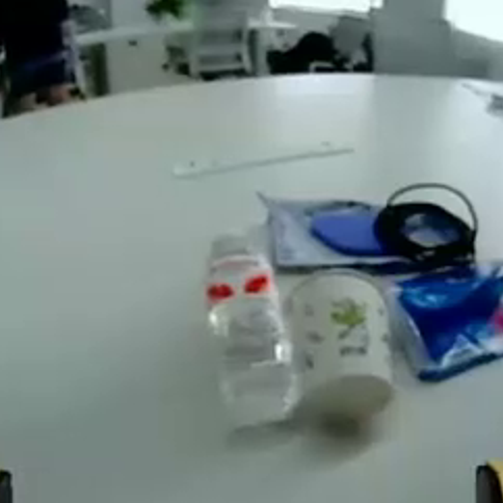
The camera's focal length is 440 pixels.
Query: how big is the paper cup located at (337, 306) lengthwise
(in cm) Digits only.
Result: 9.9
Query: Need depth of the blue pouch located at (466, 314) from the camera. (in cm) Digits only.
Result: 32.8
